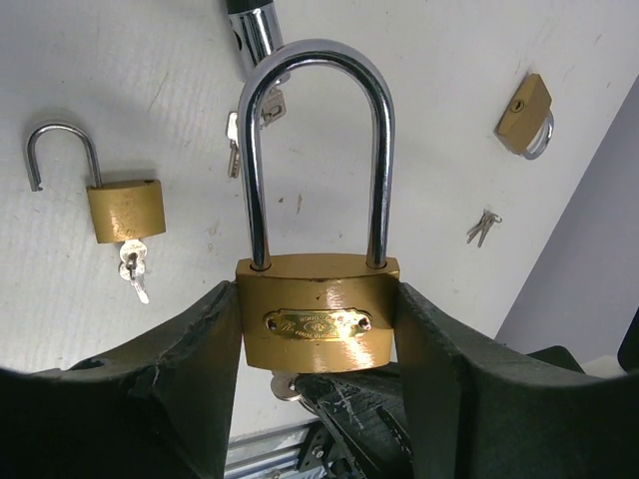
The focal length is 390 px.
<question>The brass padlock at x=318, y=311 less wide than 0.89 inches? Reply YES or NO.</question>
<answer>NO</answer>
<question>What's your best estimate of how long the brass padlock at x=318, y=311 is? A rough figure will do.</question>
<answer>At its longest, the brass padlock at x=318, y=311 measures roughly 4 inches.</answer>
